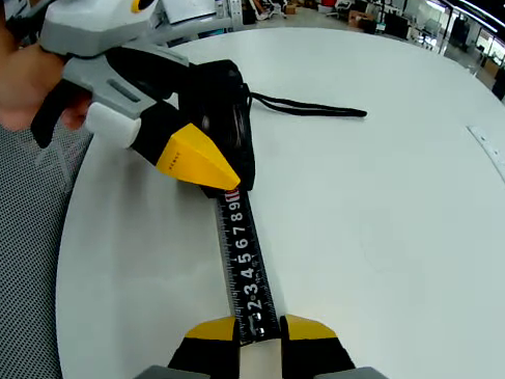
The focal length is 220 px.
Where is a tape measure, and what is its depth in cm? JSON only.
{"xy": [251, 300], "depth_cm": 11.7}
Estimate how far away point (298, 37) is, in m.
0.36
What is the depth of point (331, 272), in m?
0.14
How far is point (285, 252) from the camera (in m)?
0.14
